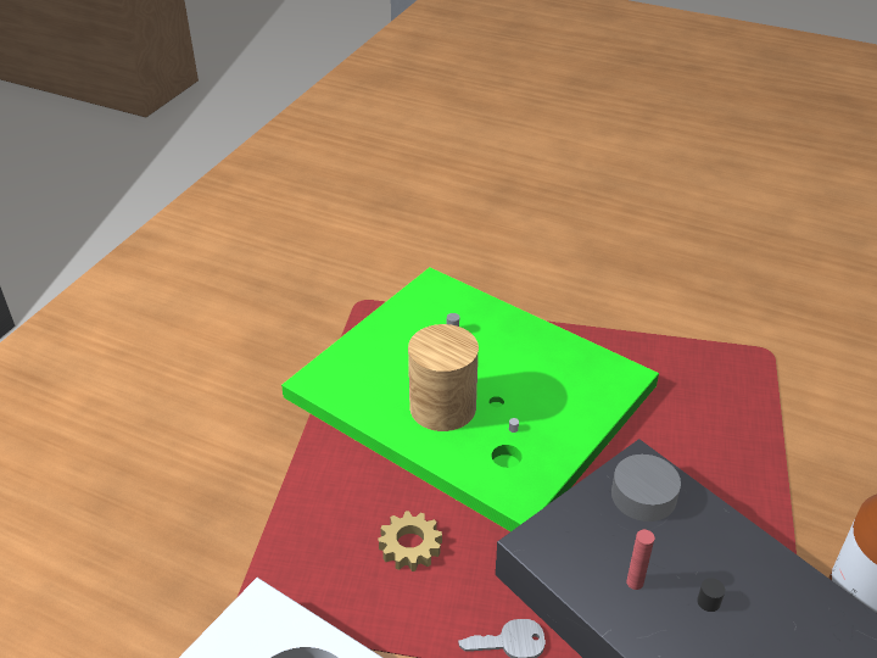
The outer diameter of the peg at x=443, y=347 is 42 mm.
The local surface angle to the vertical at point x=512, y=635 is 90°.
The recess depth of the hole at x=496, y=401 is 5 mm.
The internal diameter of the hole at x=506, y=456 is 18 mm.
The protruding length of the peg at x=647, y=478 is 14 mm.
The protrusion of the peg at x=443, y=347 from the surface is 51 mm.
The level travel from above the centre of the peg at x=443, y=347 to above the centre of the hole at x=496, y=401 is 34 mm.
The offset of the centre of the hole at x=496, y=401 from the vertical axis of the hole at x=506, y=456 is 46 mm.
